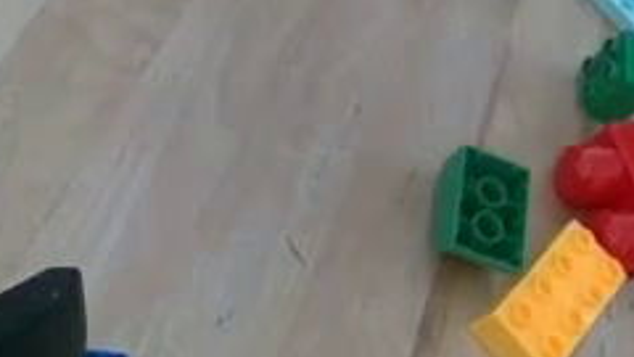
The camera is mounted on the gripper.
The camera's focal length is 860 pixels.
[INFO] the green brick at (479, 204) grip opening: 36 millimetres
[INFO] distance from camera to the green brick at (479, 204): 337 millimetres
